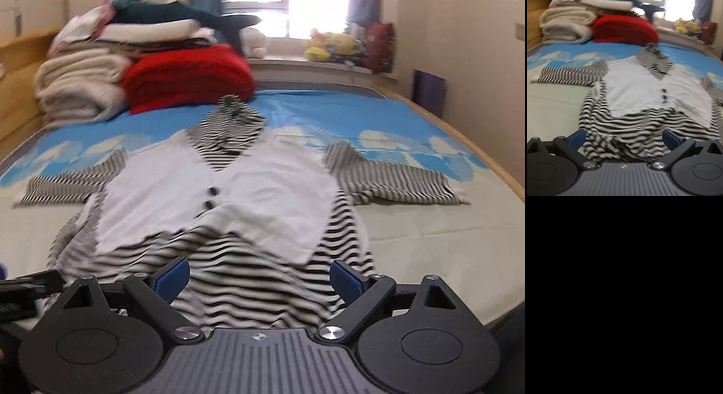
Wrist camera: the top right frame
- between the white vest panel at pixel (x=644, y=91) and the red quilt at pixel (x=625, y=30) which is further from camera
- Farther: the red quilt
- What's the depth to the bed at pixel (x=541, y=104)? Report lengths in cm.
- It's roughly 35.4 cm from the lens.
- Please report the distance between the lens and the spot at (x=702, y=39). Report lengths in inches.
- The depth is 50.9 in.
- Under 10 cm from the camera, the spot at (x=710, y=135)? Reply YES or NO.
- NO
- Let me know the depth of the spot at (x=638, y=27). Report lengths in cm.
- The spot at (x=638, y=27) sits about 84.6 cm away.
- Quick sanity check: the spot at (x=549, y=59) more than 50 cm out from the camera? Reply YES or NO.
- YES
